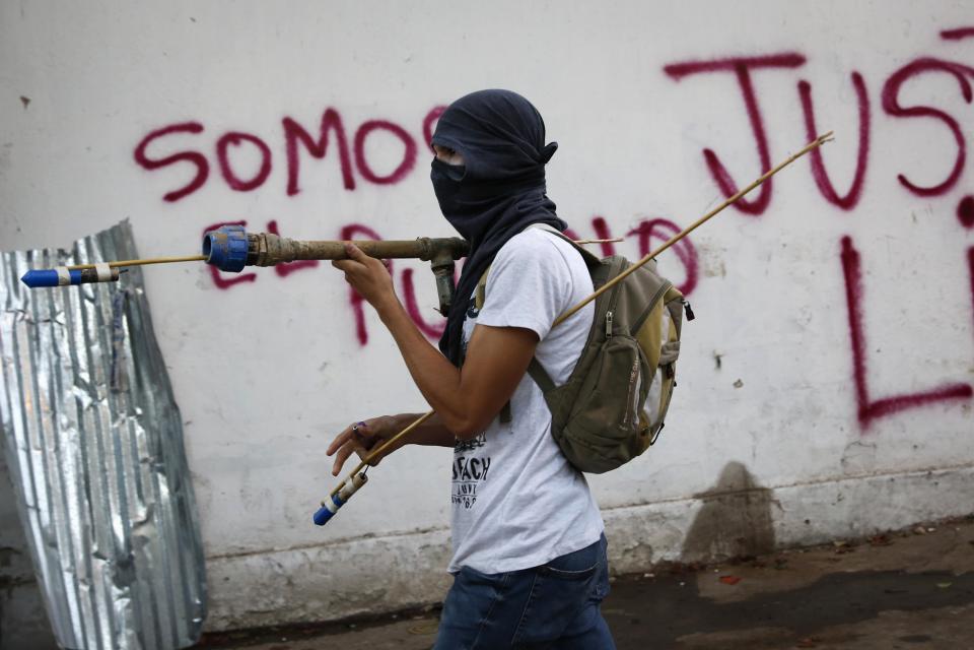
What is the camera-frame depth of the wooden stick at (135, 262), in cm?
191.4
